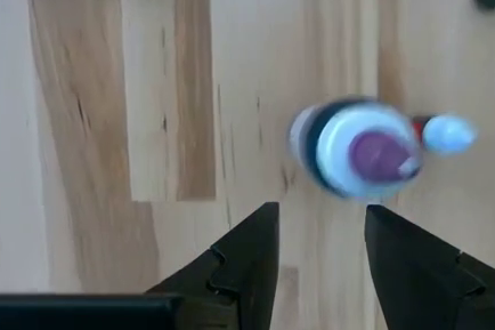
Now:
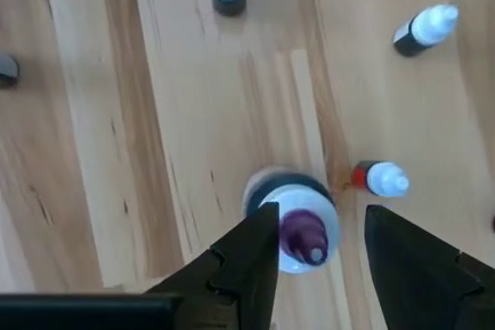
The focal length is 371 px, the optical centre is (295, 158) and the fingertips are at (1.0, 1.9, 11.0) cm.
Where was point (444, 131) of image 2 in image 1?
out of view
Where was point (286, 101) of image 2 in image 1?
[348, 37]
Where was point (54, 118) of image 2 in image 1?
[103, 16]
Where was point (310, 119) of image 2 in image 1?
[369, 61]
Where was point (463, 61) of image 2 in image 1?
out of view
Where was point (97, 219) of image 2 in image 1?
[134, 131]
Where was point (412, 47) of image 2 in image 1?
out of view
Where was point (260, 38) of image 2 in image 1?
out of view
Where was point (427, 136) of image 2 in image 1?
[489, 99]
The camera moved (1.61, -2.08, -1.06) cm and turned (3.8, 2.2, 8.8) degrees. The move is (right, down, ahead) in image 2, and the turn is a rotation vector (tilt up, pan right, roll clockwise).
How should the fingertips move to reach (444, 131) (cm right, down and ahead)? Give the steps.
Match in image 1: out of view, so can't triangulate
Depth by eye ≈ 22.4 cm
Right of the camera = (x − centre x) × depth / focal length = (444 − 295) × 22.4 / 371 = 9.0 cm
Down from the camera = (y − centre y) × depth / focal length = (131 − 158) × 22.4 / 371 = -1.6 cm
Offset = (right, down, depth) − fingertips = (9.0, -1.6, 22.4) − (1.0, 1.9, 11.0) = (8.0, -3.5, 11.4) cm
Between the fingers? no
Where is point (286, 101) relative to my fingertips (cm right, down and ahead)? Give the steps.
Match in image 1: (348, 37)
Lens distortion: small
Corrected for the turn = (348, 37) rotated by (-3.8, -2.2, -8.8) degrees = (316, 59)
Shift in y = 59 − 101 = -42 px
Pixels from centre = 59 − 158 = -99 px
Depth = (focal length × move down − pixels from centre × move ahead) / shift = (371 × (-2.08) − (-99) × (-1.06)) / (-42) = (-771.68 − 104.94) / (-42) = -876.62 / (-42) = 20.9 cm
Right of the camera = (x − centre x) × depth / focal length = (286 − 295) × 20.9 / 371 = -0.5 cm
Down from the camera = (y − centre y) × depth / focal length = (101 − 158) × 20.9 / 371 = -3.2 cm
Offset = (right, down, depth) − fingertips = (-0.5, -3.2, 20.9) − (1.0, 1.9, 11.0) = (-1.5, -5.1, 9.9) cm
Between the fingers? no
